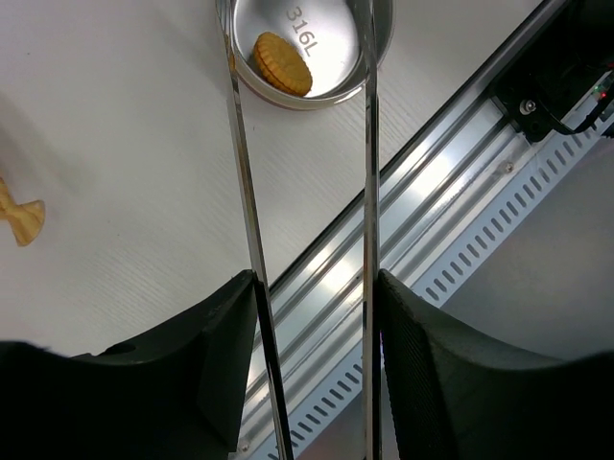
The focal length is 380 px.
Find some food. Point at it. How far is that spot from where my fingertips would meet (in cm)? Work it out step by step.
Where the fingertips would meet: pixel (314, 278), depth: about 14.9 cm
Food: pixel (282, 66), depth: about 24.4 cm
Ahead = object depth - fingertip depth = 24.4 - 14.9 = 9.5 cm
Right of the fingertips: about -2.0 cm
Down from the fingertips: about -12.6 cm
Total distance = sqrt(ahead^2 + right^2 + down^2) = sqrt(9.5^2 + (-2.0)^2 + (-12.6)^2) = 15.9 cm
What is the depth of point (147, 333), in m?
0.09
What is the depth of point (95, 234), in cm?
28.6
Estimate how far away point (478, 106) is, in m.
0.32
